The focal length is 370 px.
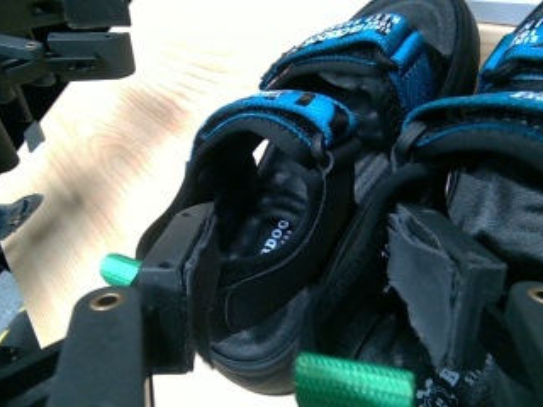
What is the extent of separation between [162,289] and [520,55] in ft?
0.42

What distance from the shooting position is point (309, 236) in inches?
4.02

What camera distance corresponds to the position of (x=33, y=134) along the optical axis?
393 millimetres

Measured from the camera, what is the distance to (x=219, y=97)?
26.7cm

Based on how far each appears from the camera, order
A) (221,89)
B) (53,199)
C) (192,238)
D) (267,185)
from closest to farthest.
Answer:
(192,238), (267,185), (221,89), (53,199)

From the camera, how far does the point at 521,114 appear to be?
0.265 feet

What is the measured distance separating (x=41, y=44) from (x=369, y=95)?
0.544 ft

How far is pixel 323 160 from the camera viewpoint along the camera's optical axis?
96 millimetres

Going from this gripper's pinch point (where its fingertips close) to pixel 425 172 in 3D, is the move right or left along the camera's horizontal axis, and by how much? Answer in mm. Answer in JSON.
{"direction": "right", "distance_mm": 31}

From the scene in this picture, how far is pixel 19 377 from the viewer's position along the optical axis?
6.0 cm

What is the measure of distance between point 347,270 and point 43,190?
0.34m

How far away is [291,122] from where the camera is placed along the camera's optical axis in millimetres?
101

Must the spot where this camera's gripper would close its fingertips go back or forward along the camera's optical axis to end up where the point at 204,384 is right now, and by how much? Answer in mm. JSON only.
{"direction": "forward", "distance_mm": 68}

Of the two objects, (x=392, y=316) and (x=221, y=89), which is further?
(x=221, y=89)

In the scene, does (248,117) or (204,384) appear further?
(204,384)

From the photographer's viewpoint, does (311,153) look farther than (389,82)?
No

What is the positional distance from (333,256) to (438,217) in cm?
3.4

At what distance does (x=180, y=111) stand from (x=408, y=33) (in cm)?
19.0

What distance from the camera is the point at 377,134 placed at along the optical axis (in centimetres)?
13.9

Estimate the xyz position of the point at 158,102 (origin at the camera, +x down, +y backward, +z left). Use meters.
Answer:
(-0.084, -0.305, 0.093)

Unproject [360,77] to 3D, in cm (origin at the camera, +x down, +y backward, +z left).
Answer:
(-4.9, -14.2, -3.5)

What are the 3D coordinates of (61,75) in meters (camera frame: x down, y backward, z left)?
(-0.070, -0.201, 0.114)

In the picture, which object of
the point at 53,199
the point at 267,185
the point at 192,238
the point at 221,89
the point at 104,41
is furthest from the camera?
the point at 53,199

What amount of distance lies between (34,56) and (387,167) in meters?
0.18

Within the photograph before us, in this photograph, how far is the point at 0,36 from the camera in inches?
7.41

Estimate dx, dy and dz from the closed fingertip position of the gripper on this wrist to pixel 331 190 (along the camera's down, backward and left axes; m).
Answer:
(-0.010, 0.012, -0.007)

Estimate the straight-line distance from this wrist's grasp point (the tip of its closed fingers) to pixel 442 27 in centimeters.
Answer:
11.1
